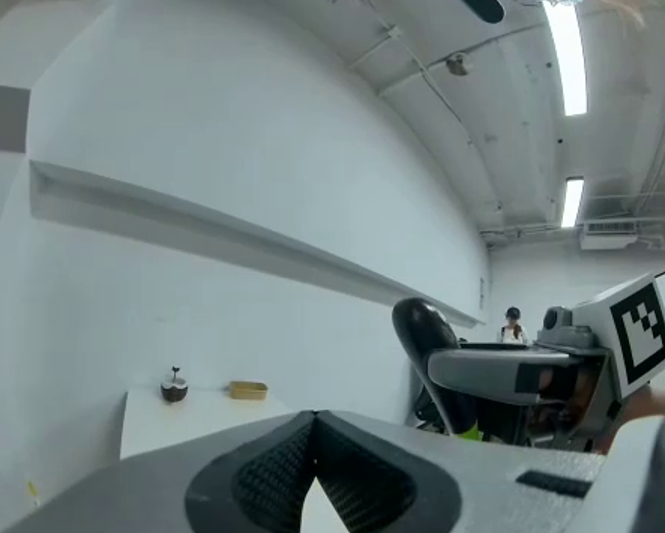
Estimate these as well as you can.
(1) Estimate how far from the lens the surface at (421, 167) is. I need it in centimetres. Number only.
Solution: 232.6
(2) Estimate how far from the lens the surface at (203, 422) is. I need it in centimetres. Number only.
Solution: 55.2
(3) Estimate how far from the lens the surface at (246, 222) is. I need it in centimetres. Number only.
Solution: 93.0
